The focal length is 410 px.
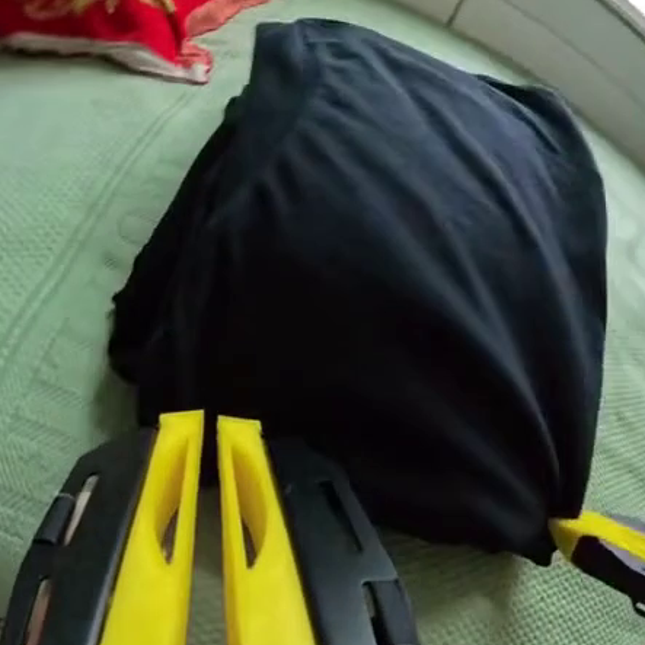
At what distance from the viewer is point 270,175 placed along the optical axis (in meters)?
0.204

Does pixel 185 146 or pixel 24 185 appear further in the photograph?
pixel 185 146

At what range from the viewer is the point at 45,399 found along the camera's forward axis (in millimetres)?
190

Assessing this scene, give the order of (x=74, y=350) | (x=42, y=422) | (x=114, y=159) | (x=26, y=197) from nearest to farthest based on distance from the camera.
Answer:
(x=42, y=422)
(x=74, y=350)
(x=26, y=197)
(x=114, y=159)

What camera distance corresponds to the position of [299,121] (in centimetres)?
23.2

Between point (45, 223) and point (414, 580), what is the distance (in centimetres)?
35.5

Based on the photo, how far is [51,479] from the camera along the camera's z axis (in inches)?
6.73

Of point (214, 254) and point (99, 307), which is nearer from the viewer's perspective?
point (214, 254)

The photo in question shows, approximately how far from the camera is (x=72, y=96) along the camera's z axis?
0.364 metres

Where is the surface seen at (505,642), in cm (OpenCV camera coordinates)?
(15.6, 22.0, 23.6)

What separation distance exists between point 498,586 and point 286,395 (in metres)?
0.227

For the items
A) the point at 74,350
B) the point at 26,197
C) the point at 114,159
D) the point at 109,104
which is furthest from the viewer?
the point at 109,104

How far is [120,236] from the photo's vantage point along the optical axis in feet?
0.890

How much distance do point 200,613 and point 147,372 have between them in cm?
12.6

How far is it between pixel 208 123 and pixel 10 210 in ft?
0.694

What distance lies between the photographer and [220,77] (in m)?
0.468

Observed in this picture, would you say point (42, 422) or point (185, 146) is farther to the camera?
point (185, 146)

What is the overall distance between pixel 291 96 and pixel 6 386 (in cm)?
25.2

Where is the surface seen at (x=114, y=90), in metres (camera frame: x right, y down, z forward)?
(-0.202, -0.269, 0.389)

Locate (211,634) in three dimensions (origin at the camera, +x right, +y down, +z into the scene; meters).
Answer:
(-0.049, 0.154, 0.159)

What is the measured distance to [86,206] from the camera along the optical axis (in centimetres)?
27.8

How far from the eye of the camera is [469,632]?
0.749 feet

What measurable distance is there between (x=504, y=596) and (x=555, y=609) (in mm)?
65
